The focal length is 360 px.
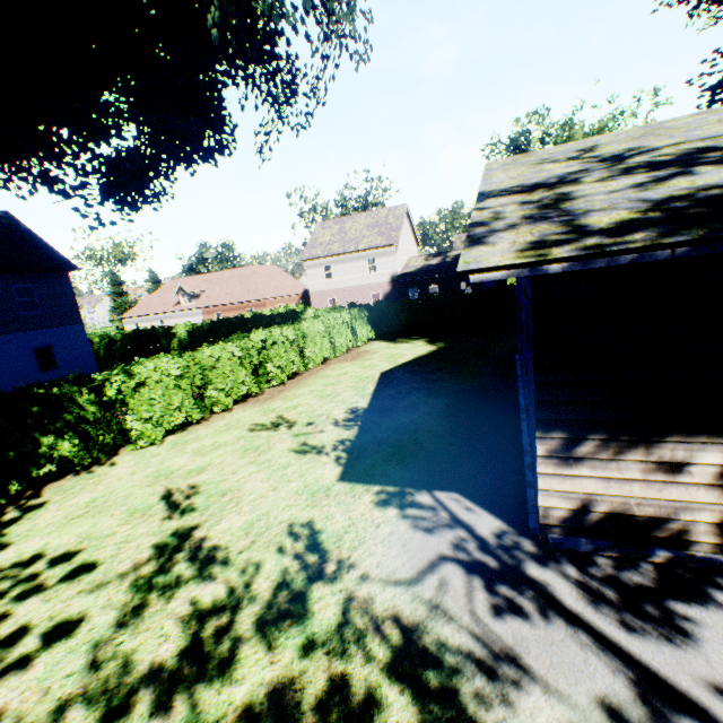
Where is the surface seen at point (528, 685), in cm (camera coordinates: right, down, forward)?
(146, 283, 316)

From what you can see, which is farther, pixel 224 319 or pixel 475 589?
pixel 224 319

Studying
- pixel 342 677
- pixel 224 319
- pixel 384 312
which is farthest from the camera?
pixel 224 319

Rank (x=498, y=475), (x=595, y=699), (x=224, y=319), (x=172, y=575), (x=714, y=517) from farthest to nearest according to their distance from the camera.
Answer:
(x=224, y=319)
(x=498, y=475)
(x=172, y=575)
(x=714, y=517)
(x=595, y=699)

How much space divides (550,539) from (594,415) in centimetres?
169

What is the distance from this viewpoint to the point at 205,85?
40.5 feet

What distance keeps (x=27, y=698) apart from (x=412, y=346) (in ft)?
57.0

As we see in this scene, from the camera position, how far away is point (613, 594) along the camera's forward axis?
12.7 ft

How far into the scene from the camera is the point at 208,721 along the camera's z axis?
322 cm

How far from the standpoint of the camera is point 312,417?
10586 mm

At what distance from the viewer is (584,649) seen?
339 cm

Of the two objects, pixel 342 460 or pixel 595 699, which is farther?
pixel 342 460

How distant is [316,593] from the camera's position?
4.41 meters

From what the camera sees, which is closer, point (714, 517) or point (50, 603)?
point (714, 517)

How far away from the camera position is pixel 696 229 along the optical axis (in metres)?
2.48

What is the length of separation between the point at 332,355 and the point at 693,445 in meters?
15.1

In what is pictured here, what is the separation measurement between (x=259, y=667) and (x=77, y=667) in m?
2.06

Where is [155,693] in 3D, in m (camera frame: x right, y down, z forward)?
(-2.01, 3.23, 3.52)

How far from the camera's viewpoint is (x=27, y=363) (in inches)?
801

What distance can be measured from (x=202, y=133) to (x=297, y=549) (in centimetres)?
1740

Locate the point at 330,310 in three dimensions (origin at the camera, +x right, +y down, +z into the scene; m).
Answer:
(-2.09, -3.46, 24.33)

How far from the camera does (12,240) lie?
21.7 metres

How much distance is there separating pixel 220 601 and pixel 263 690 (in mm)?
1370
